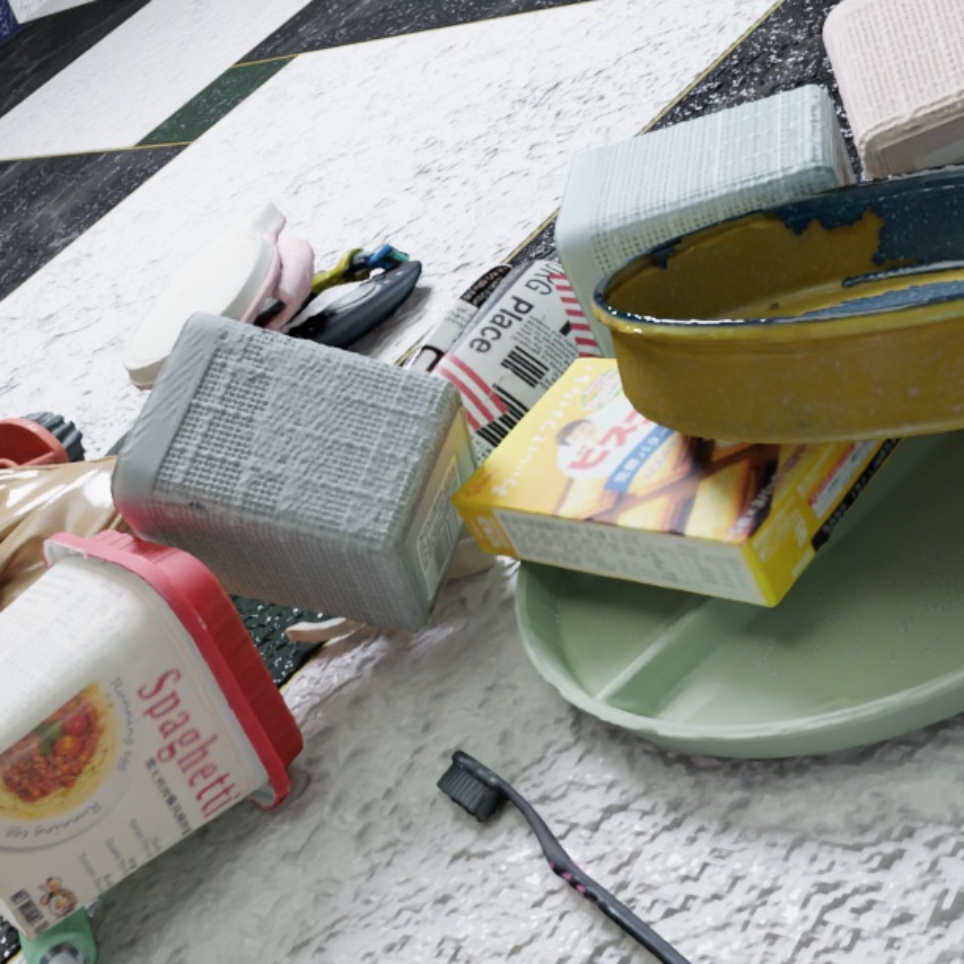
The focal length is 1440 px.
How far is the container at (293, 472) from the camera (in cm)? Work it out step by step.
Edges: (124, 439), (463, 532)
Actual span parallel to the image plane ≈ 13.9 cm
Span in the image = √((463 - 124)² + (532 - 439)²) = 352 px
Depth = focal length · actual span / span in the image = 1440 · 13.9 / 352 = 56.9 cm
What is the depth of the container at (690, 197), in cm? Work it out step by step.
Edges: (566, 275), (826, 89)
Actual span parallel to the image plane ≈ 13.7 cm
Span in the image = √((826 - 566)² + (275 - 89)²) = 320 px
Depth = focal length · actual span / span in the image = 1440 · 13.7 / 320 = 61.6 cm
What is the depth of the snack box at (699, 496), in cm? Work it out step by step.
Edges: (454, 502), (892, 442)
Actual span parallel to the image plane ≈ 15.7 cm
Span in the image = √((892 - 454)² + (502 - 442)²) = 442 px
Depth = focal length · actual span / span in the image = 1440 · 15.7 / 442 = 51.1 cm
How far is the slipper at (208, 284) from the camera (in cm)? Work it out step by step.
Edges: (125, 370), (306, 241)
Actual span parallel to the image plane ≈ 13.1 cm
Span in the image = √((306 - 125)² + (370 - 241)²) = 222 px
Depth = focal length · actual span / span in the image = 1440 · 13.1 / 222 = 85.0 cm
